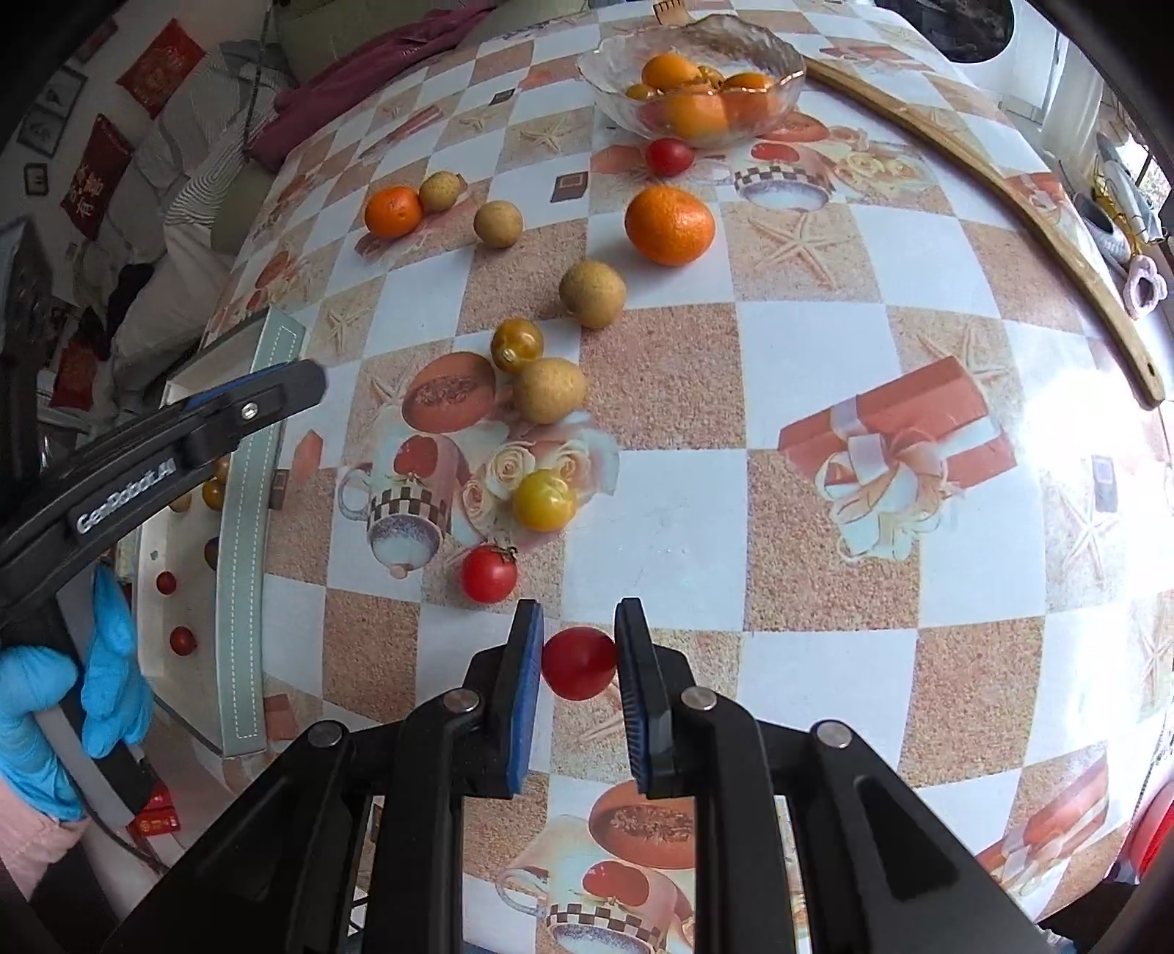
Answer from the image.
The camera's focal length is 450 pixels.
Input: A scan reads the image's pixels row by row starting from the top. Which does it reach first, the orange @ (670,227) or the yellow tomato @ (544,498)?
Output: the orange
Input: If the red tomato @ (491,568) got shoved toward the orange @ (670,227), would it move to the right from the camera's view?
Output: yes
Input: Suppose you tipped the photo onto its side so its top edge faced right. Which of the orange @ (670,227) or the red tomato @ (491,568) would sit nearer the left edge?
Output: the red tomato
Input: In the camera image, the orange @ (670,227) is present on which side of the red tomato @ (491,568): right or left?
Output: right
